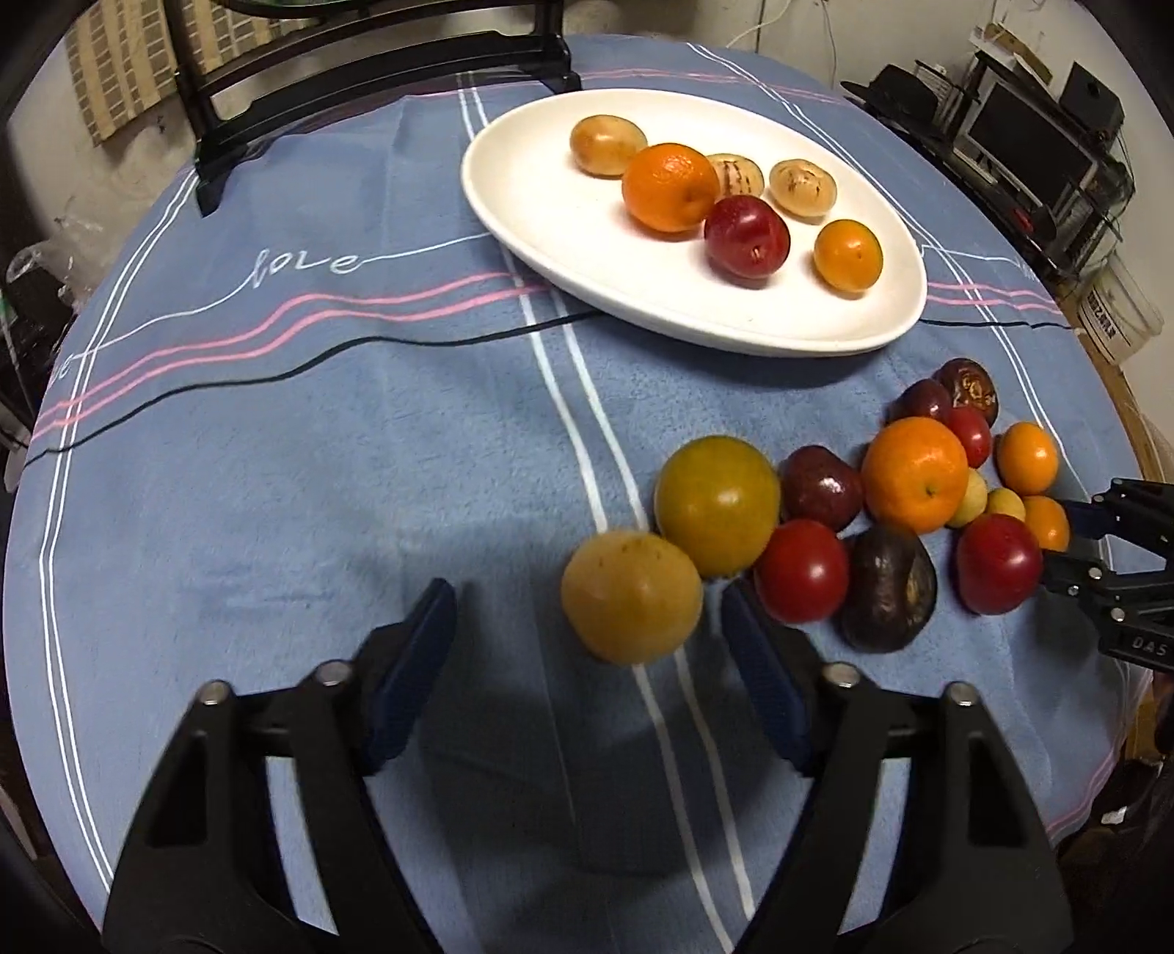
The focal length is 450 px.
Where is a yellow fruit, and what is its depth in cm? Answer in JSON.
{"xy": [632, 599], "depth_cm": 10.3}
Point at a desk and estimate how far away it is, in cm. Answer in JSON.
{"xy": [294, 456], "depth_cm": 14.2}
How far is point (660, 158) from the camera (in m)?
0.165
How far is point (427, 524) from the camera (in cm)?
13.8
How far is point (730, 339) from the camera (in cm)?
14.0
